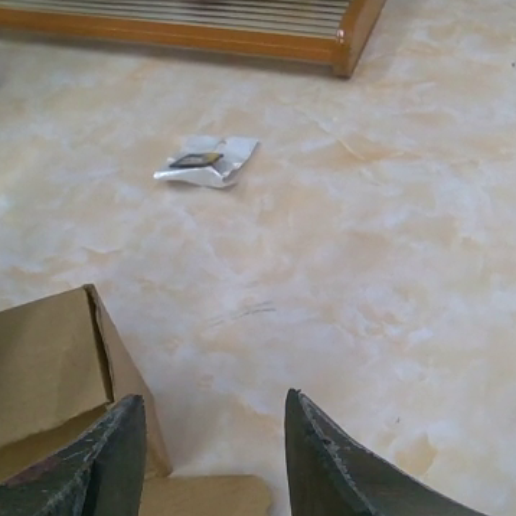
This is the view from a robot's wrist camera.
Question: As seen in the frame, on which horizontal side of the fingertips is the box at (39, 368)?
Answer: left

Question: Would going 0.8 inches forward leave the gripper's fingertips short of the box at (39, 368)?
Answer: yes

